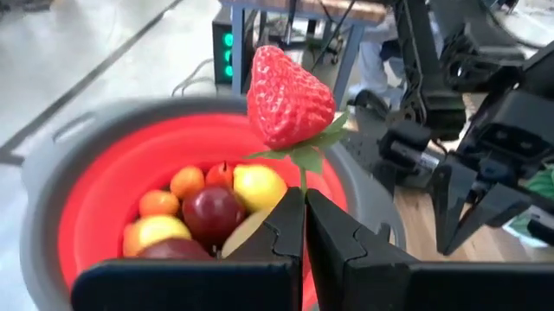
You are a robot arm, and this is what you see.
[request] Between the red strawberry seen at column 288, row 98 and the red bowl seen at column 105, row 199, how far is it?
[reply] approximately 16.0 centimetres
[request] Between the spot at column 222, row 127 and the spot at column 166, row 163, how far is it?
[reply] approximately 5.4 centimetres
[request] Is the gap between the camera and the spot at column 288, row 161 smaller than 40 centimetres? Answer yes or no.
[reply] yes
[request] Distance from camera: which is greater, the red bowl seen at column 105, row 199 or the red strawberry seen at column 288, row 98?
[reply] the red bowl
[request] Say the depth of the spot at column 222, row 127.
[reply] approximately 23.7 centimetres
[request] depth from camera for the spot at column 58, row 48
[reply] approximately 227.6 centimetres
